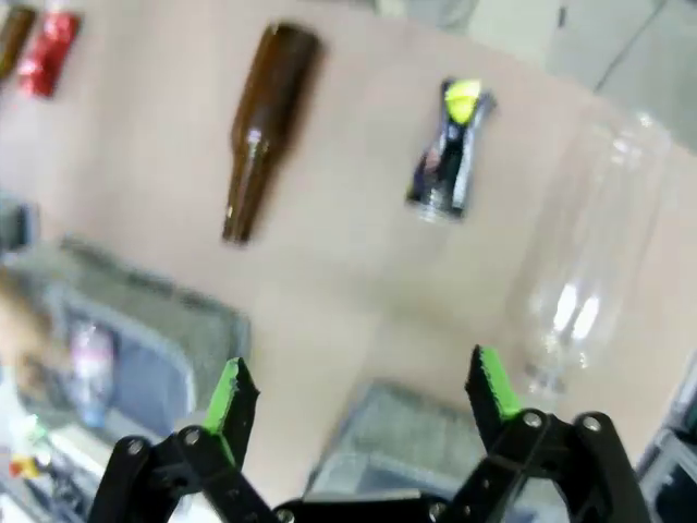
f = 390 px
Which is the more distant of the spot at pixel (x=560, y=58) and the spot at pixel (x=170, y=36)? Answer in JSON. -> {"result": "spot at pixel (x=560, y=58)"}
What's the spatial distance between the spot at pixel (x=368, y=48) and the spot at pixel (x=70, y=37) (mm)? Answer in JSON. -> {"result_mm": 401}
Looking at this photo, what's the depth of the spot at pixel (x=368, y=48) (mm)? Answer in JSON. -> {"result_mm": 321}
